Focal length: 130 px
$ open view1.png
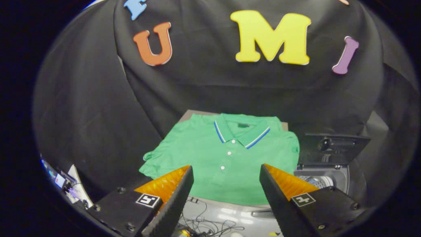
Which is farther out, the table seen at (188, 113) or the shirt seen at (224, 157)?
That's the table.
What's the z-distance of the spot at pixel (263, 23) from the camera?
The camera is 38.3 centimeters from the spot at pixel (263, 23).
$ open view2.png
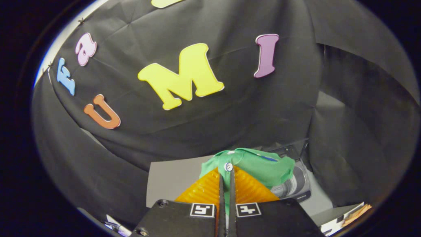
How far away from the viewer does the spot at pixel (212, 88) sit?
The depth is 63.9 centimeters.
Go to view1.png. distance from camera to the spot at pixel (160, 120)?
Approximately 108.5 centimeters.
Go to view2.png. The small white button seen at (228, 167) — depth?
It's roughly 13.4 centimeters from the lens.
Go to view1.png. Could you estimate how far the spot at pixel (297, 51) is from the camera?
I'd say 43.1 centimeters.
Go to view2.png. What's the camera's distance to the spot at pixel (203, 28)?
About 39.7 centimeters.
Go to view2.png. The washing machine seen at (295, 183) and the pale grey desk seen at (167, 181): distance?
Roughly 65.7 centimeters in a straight line.
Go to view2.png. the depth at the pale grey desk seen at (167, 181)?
The camera is 50.3 centimeters from the pale grey desk seen at (167, 181).
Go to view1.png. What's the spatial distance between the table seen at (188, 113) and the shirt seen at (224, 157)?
Straight line: 26.5 centimeters.
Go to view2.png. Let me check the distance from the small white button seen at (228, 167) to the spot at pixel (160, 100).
About 62.3 centimeters, straight-line.
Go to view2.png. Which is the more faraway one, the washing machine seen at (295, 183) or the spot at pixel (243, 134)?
I think the spot at pixel (243, 134).
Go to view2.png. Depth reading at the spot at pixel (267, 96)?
About 77.4 centimeters from the camera.
